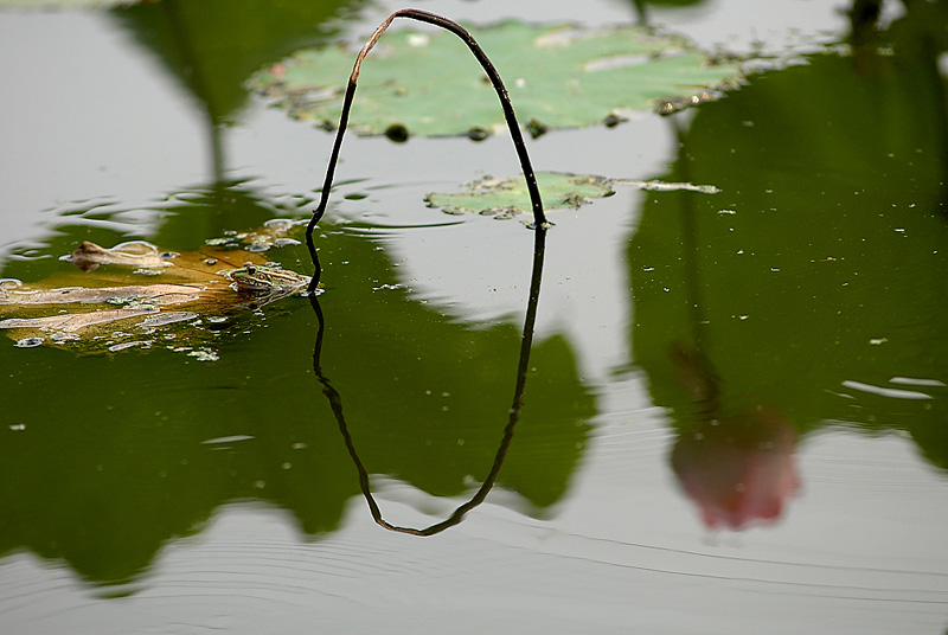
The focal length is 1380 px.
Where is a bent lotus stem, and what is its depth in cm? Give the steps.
Pixel: (348, 106)
Endpoints: (306, 229), (495, 70)
Span in the image = √((495 - 306)² + (229 - 70)²) = 247 px
Physical span ≈ 14.7 cm
Distance from the camera = focal length · physical span / span in the image = 1380 · 14.7 / 247 = 82.1 cm
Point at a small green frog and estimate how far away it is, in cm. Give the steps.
Pixel: (266, 278)
Endpoints: (229, 276), (308, 280)
Span in the image = √((308 - 229)² + (280 - 276)²) = 79 px
Physical span ≈ 4.7 cm
Distance from the camera = focal length · physical span / span in the image = 1380 · 4.7 / 79 = 82.1 cm
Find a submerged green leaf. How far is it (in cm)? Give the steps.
Pixel: (526, 68)
Endpoints: (252, 89), (740, 71)
Span in the image = √((740 - 252)² + (89 - 71)²) = 488 px
Physical span ≈ 40.9 cm
Distance from the camera = focal length · physical span / span in the image = 1380 · 40.9 / 488 = 115.7 cm
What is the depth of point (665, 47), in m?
1.21
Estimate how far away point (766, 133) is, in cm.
102.0
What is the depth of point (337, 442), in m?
0.70
